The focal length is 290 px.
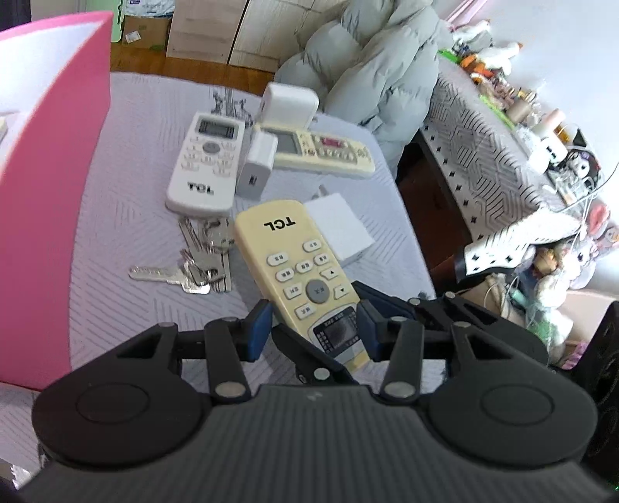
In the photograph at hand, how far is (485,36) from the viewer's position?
43.44 inches

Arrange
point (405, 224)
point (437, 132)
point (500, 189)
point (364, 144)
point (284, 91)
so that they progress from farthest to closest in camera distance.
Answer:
point (437, 132) > point (500, 189) > point (364, 144) > point (405, 224) > point (284, 91)

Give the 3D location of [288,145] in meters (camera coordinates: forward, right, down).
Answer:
(0.286, -0.025, -0.097)

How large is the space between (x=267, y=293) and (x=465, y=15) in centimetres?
198.0

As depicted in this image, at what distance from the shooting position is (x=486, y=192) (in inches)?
24.09

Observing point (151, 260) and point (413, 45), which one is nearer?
point (151, 260)

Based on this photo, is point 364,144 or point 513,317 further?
point 513,317

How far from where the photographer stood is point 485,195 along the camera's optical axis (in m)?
0.619

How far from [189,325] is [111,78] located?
0.311 metres

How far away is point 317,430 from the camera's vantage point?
0.046m

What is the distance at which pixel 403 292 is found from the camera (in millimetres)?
265

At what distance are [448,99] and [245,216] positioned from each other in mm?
785

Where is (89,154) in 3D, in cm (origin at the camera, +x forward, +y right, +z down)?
(18.6, -19.4, -7.4)

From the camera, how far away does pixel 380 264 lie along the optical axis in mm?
271

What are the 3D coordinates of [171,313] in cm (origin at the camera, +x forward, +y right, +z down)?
(17.2, -9.4, 4.9)

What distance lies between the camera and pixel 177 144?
24.7 centimetres

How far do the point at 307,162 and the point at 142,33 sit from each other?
2.110 metres

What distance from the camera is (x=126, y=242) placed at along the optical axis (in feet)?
0.594

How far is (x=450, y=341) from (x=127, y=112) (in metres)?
0.336

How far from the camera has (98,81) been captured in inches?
6.64

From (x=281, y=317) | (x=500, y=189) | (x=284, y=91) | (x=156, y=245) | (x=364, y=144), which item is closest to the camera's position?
(x=281, y=317)

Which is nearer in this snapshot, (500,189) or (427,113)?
(500,189)

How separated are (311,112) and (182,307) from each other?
23.5cm
